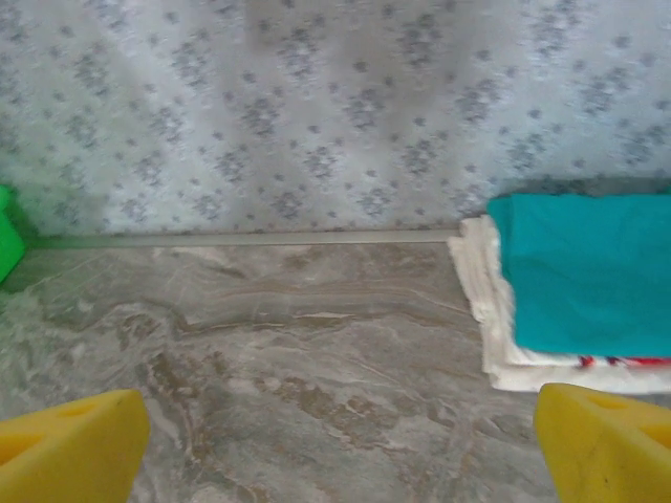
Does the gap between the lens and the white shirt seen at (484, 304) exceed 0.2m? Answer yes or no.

Yes

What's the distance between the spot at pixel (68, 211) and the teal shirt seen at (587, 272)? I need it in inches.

Approximately 26.7in

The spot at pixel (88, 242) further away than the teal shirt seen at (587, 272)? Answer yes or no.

Yes

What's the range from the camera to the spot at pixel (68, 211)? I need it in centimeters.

Approximately 60.4cm

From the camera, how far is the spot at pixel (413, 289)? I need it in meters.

Approximately 0.465m

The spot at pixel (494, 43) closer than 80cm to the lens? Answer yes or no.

Yes

